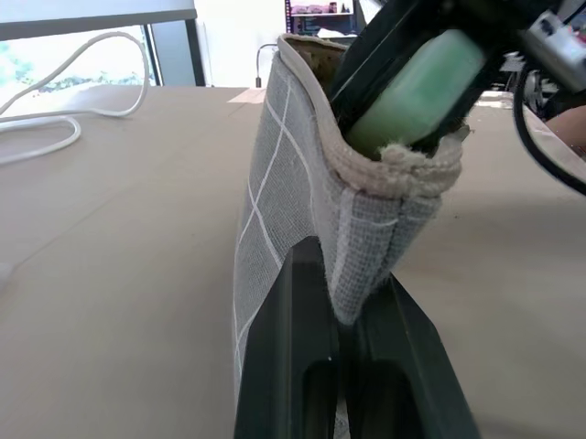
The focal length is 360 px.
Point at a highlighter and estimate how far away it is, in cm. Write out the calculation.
Pixel: (417, 91)
Edge pixels: (395, 77), (444, 118)
Span in the image = √((444 − 395)² + (118 − 77)²) = 64 px
True span ≈ 1.4 cm
Depth = focal length × true span / span in the image = 360 × 1.4 / 64 = 7.9 cm
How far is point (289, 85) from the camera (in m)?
0.106
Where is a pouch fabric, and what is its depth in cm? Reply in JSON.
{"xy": [366, 238], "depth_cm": 5.8}
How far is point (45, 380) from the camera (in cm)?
14.9
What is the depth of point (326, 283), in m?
0.067
